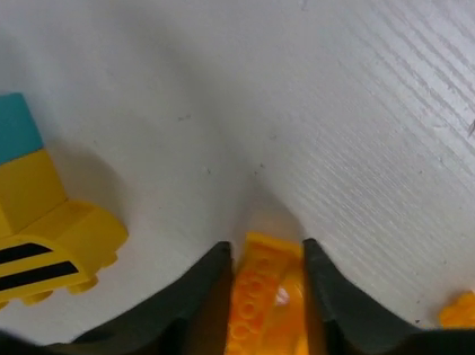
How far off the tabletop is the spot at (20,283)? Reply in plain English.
The spot at (20,283) is 3.1 centimetres above the tabletop.

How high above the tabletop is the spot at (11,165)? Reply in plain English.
The spot at (11,165) is 1.9 centimetres above the tabletop.

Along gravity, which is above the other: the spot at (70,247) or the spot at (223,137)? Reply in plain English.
The one that's higher is the spot at (70,247).

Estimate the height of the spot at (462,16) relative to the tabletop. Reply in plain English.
The spot at (462,16) is 0.0 centimetres above the tabletop.

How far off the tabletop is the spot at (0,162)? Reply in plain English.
Relative to the tabletop, the height of the spot at (0,162) is 2.3 centimetres.

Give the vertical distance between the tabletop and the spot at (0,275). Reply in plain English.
Measured up from the tabletop, the spot at (0,275) is at 3.1 centimetres.

